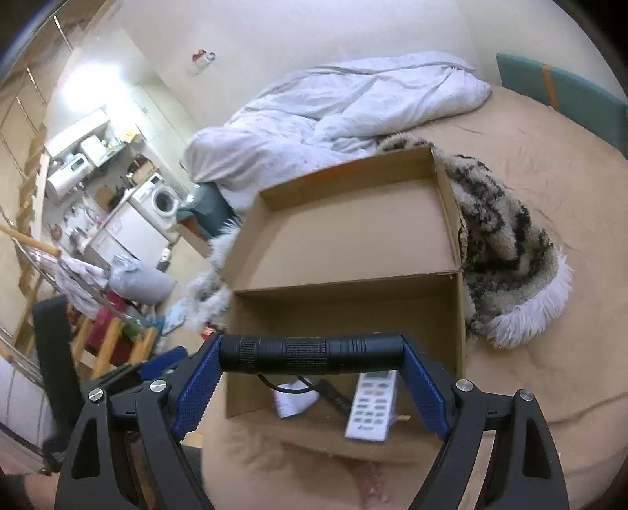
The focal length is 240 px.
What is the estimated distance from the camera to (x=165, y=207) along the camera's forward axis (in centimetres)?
261.7

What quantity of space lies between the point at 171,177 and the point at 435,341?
11.365 ft

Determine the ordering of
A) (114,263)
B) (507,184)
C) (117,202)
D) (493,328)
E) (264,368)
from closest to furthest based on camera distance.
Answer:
1. (264,368)
2. (493,328)
3. (507,184)
4. (114,263)
5. (117,202)

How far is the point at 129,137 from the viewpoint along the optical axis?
2130mm

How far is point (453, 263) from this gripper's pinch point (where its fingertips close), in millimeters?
157

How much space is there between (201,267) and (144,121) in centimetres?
251.6

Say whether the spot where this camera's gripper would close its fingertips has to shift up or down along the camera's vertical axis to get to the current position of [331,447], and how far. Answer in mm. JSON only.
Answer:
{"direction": "down", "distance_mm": 154}

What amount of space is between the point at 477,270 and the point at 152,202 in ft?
10.45

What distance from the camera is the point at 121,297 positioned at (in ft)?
5.27

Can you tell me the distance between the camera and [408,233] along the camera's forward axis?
0.25 meters

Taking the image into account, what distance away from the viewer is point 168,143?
263.6 centimetres

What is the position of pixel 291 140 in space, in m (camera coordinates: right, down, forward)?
(-0.054, -0.344, 0.565)

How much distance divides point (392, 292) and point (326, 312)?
0.12m

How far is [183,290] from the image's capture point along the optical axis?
1.79 m

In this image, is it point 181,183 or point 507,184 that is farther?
point 181,183

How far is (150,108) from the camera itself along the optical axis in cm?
230.5

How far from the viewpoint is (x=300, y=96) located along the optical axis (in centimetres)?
102.5

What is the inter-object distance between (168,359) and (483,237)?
0.39 meters

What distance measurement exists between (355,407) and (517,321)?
225 millimetres

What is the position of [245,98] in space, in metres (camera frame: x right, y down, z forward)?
(-0.480, -1.246, 1.357)

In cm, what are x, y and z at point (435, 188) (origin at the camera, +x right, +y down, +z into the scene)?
(16.3, -11.0, 27.7)

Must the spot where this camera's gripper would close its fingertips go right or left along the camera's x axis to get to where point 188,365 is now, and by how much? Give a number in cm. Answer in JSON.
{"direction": "left", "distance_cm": 5.0}

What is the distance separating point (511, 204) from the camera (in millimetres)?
228

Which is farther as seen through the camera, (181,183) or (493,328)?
(181,183)

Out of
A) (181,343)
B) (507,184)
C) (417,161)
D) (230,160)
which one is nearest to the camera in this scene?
(417,161)

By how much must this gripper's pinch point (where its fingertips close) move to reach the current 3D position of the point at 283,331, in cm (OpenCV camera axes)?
(-4.9, 6.2, 26.0)

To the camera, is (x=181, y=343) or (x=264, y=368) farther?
(x=181, y=343)
